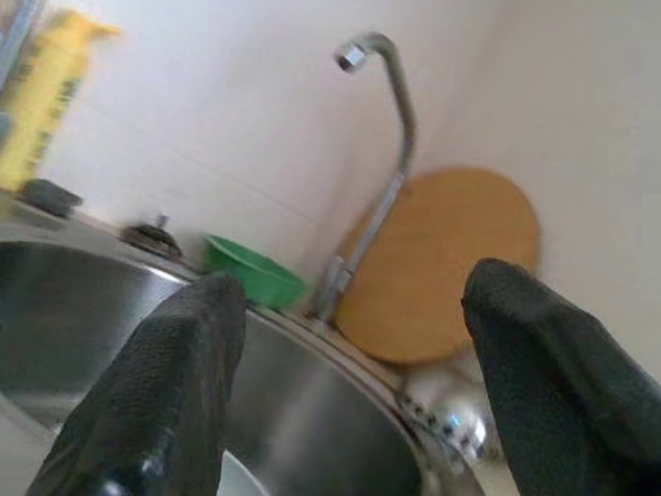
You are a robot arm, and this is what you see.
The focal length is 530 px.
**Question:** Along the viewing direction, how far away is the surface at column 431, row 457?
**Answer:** Depth: 42.8 centimeters.

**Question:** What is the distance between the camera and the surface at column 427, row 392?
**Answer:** 50.8 centimeters.

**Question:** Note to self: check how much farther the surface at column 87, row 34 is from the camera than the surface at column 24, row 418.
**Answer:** Roughly 31.0 centimeters farther from the camera.

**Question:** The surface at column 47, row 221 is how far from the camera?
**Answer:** Depth: 49.8 centimeters.

